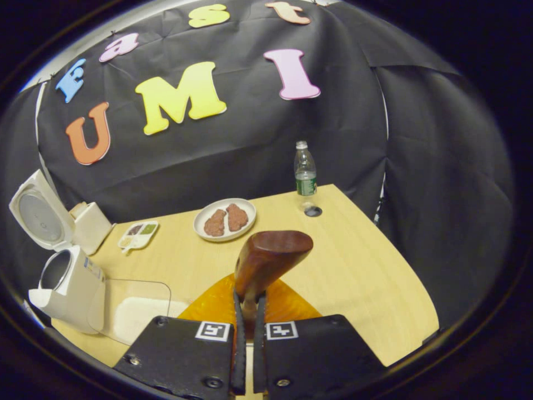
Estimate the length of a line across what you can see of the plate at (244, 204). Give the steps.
Real span ≈ 20.6 cm
Edge pixels: (194, 229), (255, 210)
Span in pixels = √((255 − 194)² + (229 − 210)²) = 64 px
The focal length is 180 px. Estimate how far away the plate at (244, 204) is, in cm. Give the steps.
Depth = focal length × real span ÷ span in pixels = 180 × 20.6 ÷ 64 = 57.9 cm
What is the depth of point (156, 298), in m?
0.322
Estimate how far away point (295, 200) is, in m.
0.590
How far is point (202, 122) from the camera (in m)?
0.622
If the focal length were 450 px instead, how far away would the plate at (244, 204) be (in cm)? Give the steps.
Depth = focal length × real span ÷ span in pixels = 450 × 20.6 ÷ 64 = 144.8 cm
